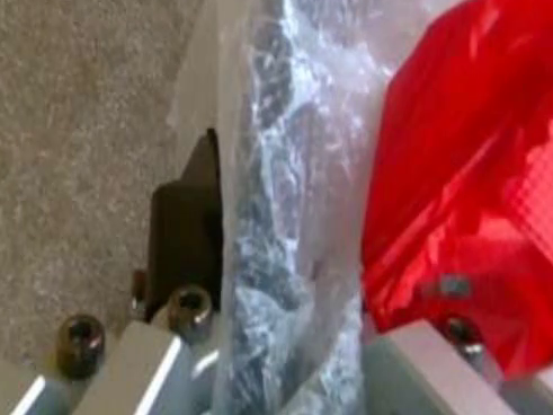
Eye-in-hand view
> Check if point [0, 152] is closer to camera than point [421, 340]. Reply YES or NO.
NO
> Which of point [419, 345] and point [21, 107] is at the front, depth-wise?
point [419, 345]
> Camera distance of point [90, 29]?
Around 33.1 cm.
